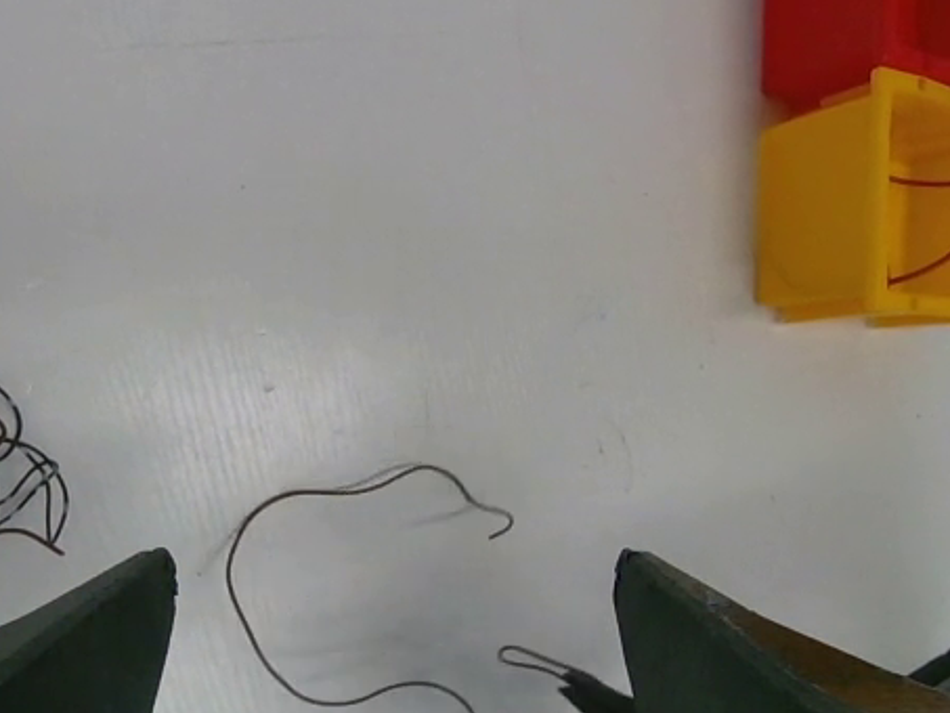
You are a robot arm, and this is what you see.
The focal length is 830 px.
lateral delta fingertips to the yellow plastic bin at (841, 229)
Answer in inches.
right: 9.1 in
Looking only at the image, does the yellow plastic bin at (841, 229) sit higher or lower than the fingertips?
higher
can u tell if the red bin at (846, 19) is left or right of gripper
right
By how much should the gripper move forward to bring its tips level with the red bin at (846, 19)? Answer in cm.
36.5 cm
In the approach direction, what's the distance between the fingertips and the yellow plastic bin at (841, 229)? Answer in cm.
28.7 cm
